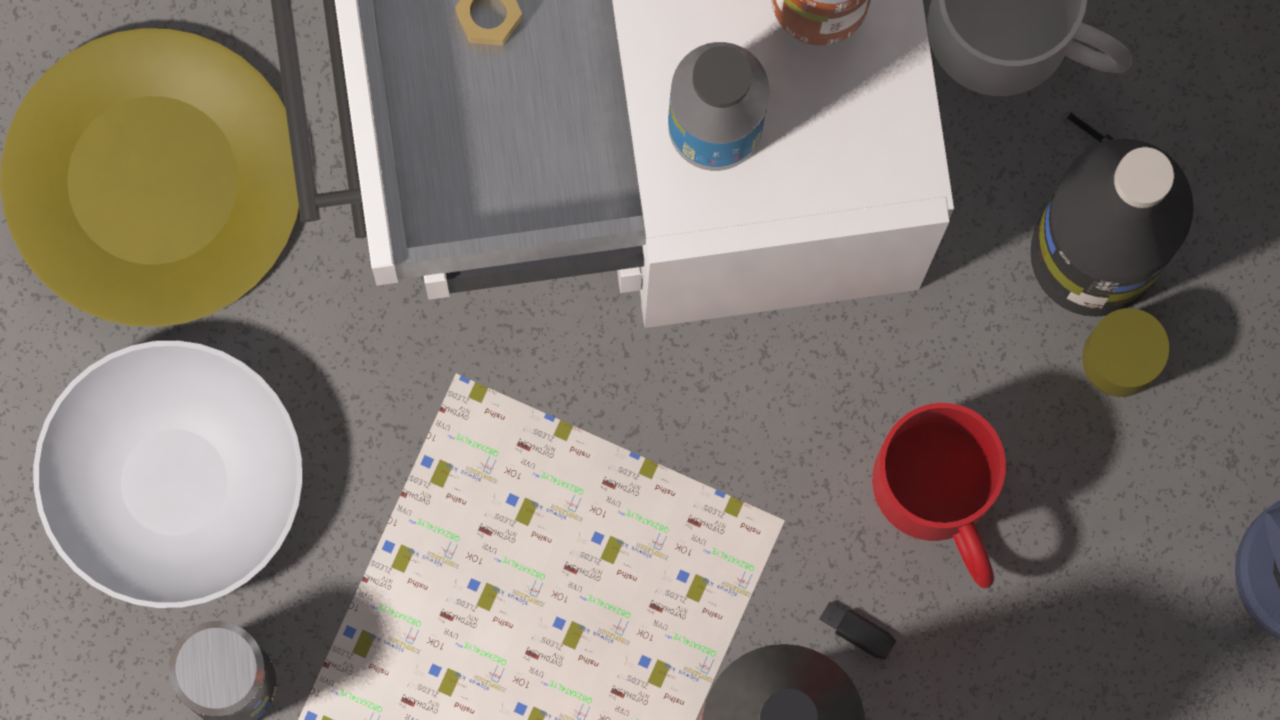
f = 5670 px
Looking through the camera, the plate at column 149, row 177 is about 332cm away.
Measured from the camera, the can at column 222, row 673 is 315cm away.
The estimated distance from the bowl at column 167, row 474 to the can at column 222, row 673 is 18cm.
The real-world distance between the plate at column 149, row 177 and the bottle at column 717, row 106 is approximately 53cm.
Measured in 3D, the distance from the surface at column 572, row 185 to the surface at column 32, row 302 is 37cm.
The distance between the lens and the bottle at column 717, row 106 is 289cm.
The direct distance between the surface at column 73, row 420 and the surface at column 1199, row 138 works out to 68cm.
